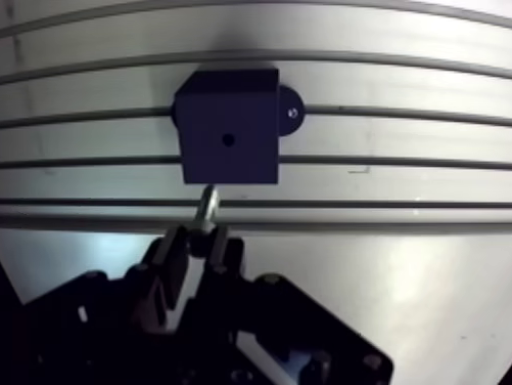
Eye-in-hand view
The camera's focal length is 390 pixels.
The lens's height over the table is 33.8 cm.
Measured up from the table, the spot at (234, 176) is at 7.0 cm.
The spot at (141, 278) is 24.2 cm above the table.
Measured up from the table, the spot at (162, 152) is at 0.0 cm.
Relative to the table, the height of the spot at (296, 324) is 26.2 cm.
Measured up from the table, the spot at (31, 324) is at 27.3 cm.
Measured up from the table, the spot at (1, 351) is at 28.6 cm.
